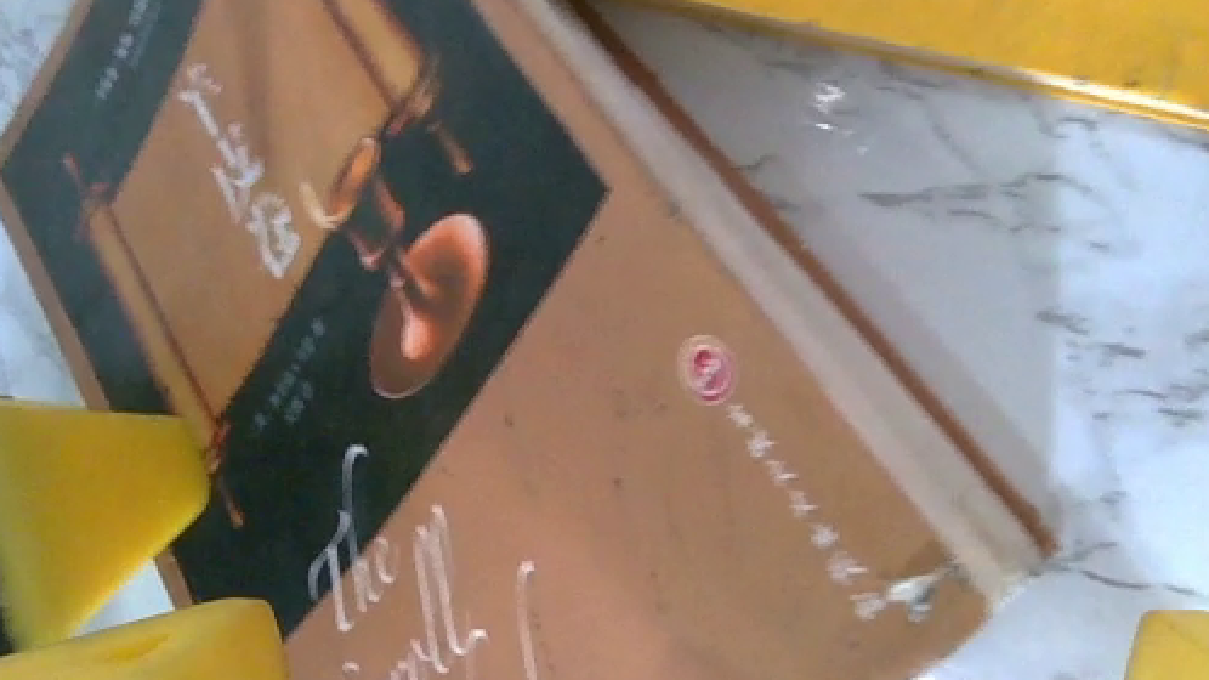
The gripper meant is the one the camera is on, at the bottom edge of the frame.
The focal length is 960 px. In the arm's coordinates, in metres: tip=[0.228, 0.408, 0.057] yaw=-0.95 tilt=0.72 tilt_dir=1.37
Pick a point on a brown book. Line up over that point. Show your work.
Brown book: at (486, 375)
Where the gripper would land: (793, 612)
Offset right in the picture ≈ -0.049 m
Offset up in the picture ≈ 0.026 m
Picture right, in the arm's axes = (cos(yaw), sin(yaw)) = (cos(-0.95), sin(-0.95)) = (0.582, -0.813)
Picture up, in the arm's axes = (-sin(yaw), cos(yaw)) = (0.813, 0.582)
Move = offset right * picture right + offset up * picture up = -0.049 * (0.582, -0.813) + 0.026 * (0.813, 0.582) = (-0.007, 0.055) m
New position = tip + move = (0.228, 0.408) + (-0.007, 0.055) = (0.221, 0.463) m
Distance to move = sqrt((-0.007)^2 + 0.055^2) = 0.055 m
Lined up before the move (within 0.02 m)? 0.055 >= 0.02, so no
